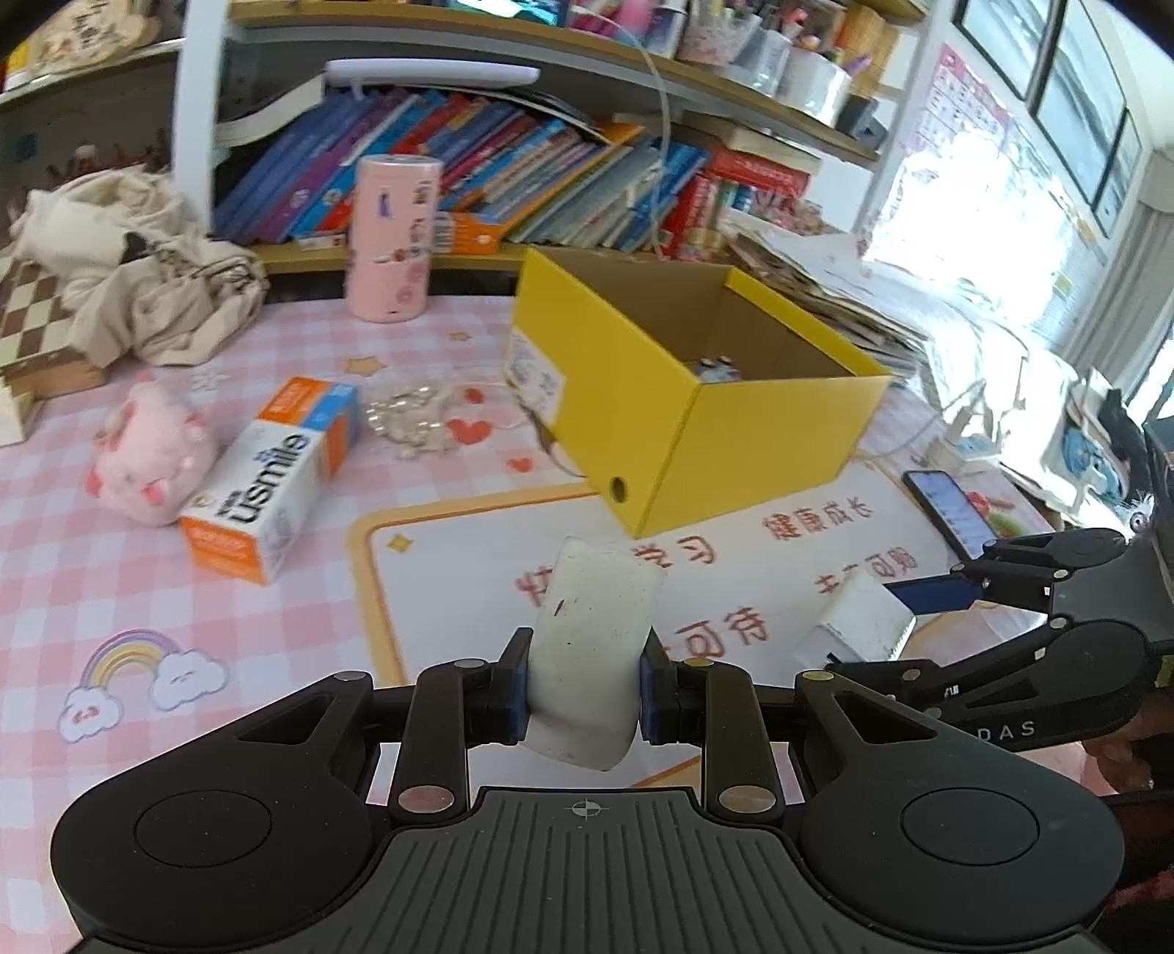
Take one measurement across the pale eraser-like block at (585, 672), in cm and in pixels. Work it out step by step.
Real span ≈ 5.8 cm
Opposite edges: (570, 764), (608, 543)
Apparent span = √((608 - 570)² + (764 - 543)²) = 224 px
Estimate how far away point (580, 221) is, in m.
0.673
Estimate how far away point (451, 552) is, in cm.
31.0
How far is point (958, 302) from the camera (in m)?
1.418
